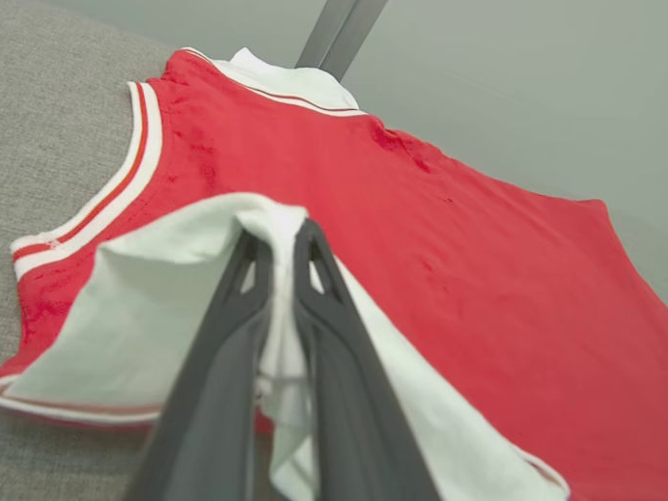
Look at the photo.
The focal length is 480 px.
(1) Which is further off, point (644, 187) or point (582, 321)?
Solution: Point (644, 187)
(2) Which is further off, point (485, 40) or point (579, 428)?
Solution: Point (485, 40)
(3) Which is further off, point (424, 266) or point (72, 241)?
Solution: Point (424, 266)
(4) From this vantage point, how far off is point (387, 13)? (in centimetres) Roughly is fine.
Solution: 65 centimeters
